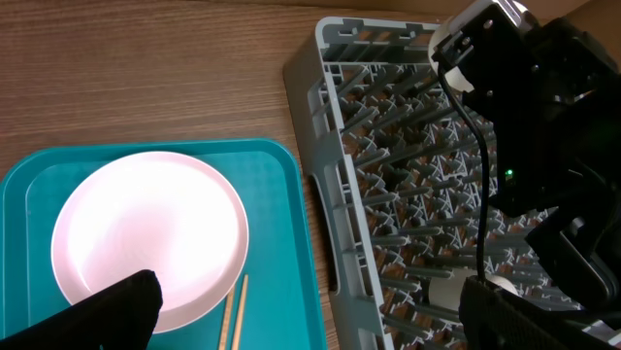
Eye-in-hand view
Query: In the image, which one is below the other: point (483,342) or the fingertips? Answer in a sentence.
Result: Point (483,342) appears below the fingertips in the image.
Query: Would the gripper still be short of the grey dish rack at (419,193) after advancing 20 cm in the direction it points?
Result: yes
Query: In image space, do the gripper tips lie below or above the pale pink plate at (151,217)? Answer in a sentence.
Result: The gripper tips appear below the pale pink plate at (151,217) in the image.
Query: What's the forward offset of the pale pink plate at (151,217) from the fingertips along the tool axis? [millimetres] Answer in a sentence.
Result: Depth-wise, along the approach, the pale pink plate at (151,217) lies in front of the fingers by 217 mm.
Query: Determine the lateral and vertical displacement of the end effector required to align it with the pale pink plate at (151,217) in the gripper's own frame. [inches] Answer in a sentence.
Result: To line the gripper up with the pale pink plate at (151,217) in its own frame, it should move 6.9 in left and 4.7 in down.
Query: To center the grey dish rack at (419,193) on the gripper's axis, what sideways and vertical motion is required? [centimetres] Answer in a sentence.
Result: Aligning the claw with the grey dish rack at (419,193) in the end effector's frame takes 16.0 cm right and 15.7 cm down.
